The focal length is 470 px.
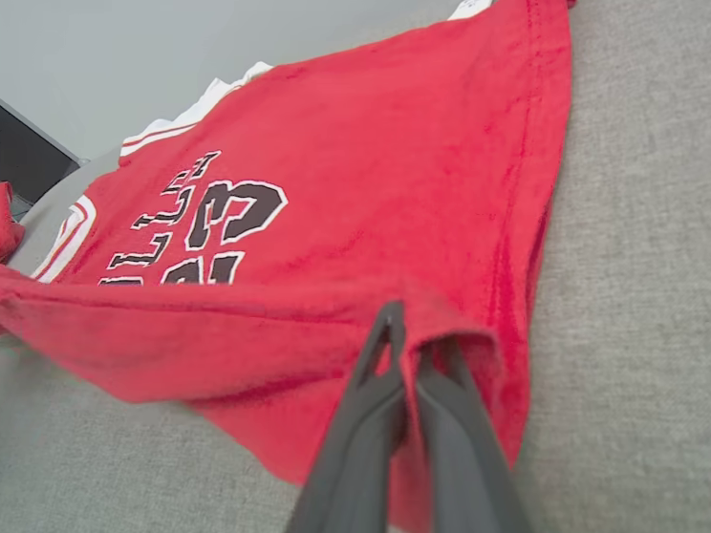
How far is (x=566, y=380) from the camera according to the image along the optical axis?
4.90 inches

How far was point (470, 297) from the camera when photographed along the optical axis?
0.149 meters

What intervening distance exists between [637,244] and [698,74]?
0.251 ft

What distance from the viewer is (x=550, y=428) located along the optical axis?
0.396ft

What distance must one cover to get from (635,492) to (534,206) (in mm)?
92

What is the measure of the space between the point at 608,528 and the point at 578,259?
0.078 m

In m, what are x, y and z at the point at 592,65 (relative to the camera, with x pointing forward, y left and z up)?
(0.188, -0.099, 0.085)

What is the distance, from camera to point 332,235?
207mm

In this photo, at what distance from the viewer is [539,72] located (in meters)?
0.189

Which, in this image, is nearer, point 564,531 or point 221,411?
point 564,531

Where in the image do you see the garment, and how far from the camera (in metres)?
(341, 208), 0.217 metres

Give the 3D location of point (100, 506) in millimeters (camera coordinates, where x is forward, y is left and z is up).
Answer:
(213, 112, -106)

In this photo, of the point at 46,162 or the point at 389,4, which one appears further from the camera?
the point at 46,162

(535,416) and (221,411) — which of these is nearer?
(535,416)

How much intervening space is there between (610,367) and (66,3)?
968mm

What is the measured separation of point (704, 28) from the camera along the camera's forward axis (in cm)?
16.6

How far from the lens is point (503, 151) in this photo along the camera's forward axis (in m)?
0.177

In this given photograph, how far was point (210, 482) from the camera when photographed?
182 mm
